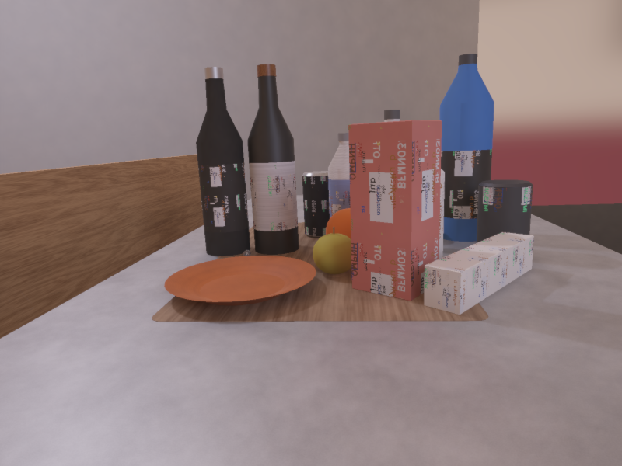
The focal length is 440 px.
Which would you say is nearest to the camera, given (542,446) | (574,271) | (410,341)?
(542,446)

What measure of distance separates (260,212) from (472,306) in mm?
371

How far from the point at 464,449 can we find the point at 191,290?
14.47 inches

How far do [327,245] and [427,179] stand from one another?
158 millimetres

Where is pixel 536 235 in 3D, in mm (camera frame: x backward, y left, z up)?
(-775, -401, -5)

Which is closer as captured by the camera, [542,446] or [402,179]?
[542,446]

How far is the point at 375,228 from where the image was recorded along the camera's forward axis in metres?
0.503

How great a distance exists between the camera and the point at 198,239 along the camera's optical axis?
86.1 centimetres

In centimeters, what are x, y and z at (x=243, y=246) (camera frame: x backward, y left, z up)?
(-73.6, 11.4, -2.3)

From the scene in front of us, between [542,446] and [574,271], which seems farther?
[574,271]

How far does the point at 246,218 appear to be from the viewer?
740 mm

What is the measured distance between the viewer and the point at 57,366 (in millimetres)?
380

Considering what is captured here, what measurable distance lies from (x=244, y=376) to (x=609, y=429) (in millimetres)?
252

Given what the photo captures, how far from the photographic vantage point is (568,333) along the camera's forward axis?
40.0 cm

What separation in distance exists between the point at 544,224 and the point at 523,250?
1.211 ft

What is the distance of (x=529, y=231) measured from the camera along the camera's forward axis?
641 millimetres

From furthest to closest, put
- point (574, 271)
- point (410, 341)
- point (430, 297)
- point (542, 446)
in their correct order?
point (574, 271) → point (430, 297) → point (410, 341) → point (542, 446)

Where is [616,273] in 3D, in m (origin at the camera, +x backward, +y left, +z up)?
(-0.557, -0.391, -0.052)

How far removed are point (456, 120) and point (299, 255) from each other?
1.118ft

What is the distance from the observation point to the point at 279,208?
2.312 ft

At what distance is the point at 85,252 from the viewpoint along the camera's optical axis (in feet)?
2.691

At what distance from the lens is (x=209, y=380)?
34.6 centimetres
